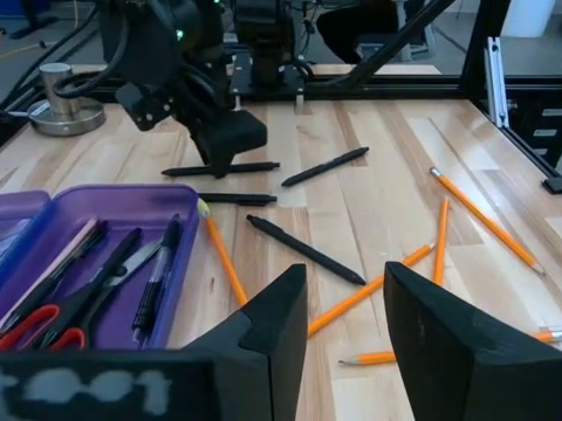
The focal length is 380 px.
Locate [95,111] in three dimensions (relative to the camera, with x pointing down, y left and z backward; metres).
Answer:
(-0.146, 0.272, -0.584)

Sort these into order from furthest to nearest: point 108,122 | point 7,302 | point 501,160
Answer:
point 108,122 > point 501,160 > point 7,302

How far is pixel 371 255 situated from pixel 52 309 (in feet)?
0.890

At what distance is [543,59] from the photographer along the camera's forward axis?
9.993ft

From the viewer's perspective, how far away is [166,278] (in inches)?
13.29

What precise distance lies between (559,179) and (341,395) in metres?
0.397

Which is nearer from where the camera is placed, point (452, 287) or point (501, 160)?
point (452, 287)

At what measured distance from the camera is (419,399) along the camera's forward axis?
0.079m

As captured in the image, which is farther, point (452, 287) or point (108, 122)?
point (108, 122)

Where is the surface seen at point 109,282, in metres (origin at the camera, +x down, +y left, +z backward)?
(0.061, 0.144, -0.332)

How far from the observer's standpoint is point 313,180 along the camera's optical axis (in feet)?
1.522

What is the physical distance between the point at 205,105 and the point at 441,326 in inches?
13.89

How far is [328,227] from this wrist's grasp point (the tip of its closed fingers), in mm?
290

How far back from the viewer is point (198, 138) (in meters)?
0.399

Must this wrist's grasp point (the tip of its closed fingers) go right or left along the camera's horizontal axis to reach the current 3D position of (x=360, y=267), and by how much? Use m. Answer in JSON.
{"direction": "right", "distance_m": 0.055}

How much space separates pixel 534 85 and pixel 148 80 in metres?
0.675

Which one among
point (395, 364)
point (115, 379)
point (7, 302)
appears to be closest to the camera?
point (115, 379)

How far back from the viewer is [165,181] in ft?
1.535

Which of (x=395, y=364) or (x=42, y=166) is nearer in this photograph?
(x=395, y=364)

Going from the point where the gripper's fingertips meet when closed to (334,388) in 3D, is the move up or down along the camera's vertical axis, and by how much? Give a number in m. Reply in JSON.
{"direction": "down", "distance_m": 0.105}

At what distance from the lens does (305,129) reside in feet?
1.870

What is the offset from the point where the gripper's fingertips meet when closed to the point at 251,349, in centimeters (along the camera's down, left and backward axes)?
(0.2, 2.5, 4.7)

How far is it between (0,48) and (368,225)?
4247mm

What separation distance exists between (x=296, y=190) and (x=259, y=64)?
11.17 inches

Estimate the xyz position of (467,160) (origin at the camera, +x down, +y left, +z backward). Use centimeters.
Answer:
(-6.8, -25.5, -49.6)

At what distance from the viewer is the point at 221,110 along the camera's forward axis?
0.395 metres

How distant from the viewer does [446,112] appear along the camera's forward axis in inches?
24.14
